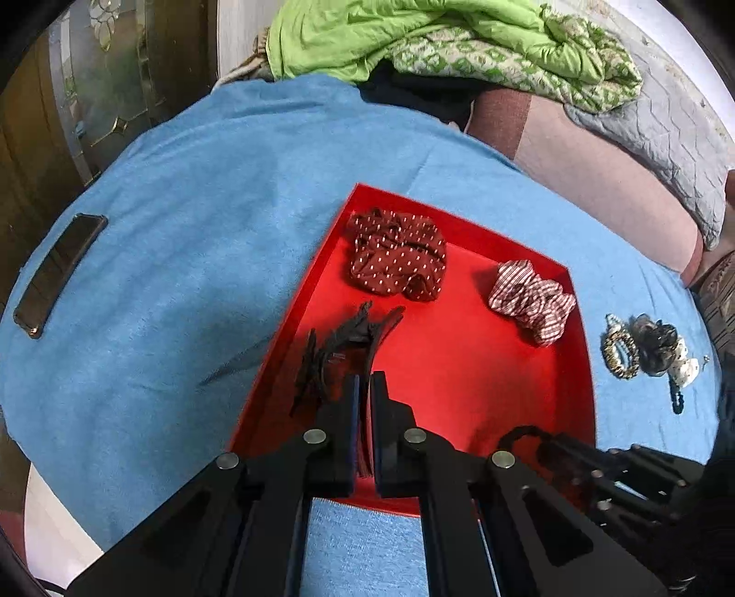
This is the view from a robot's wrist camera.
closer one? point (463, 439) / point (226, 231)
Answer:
Point (463, 439)
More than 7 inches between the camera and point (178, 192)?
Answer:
Yes
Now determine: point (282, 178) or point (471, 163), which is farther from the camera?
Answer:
Point (471, 163)
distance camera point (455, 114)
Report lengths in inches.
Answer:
18.9 inches
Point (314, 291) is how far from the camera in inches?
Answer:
8.0 inches
